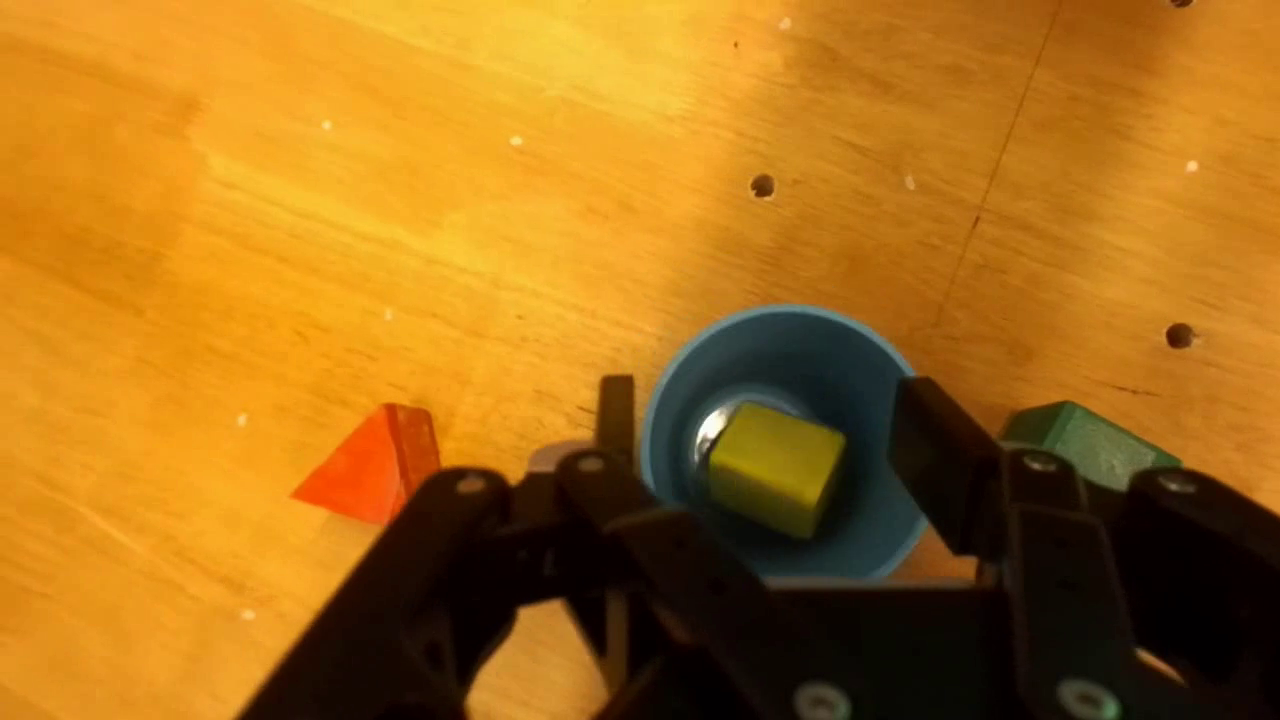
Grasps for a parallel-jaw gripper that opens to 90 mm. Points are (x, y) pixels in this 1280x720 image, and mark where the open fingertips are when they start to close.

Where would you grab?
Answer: [[350, 529], [444, 410]]

